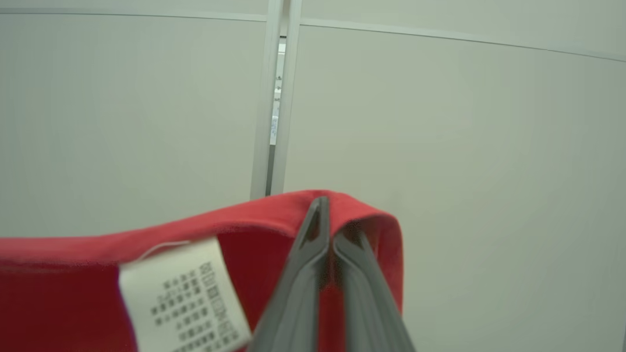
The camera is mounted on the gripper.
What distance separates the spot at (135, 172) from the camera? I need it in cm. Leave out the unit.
74.8
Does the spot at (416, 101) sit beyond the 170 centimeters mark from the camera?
No
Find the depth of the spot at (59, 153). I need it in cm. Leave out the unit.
75.7
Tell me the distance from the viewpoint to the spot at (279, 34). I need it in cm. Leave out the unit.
73.7
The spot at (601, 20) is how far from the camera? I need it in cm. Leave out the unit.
70.1
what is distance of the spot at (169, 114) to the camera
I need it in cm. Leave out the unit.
74.6
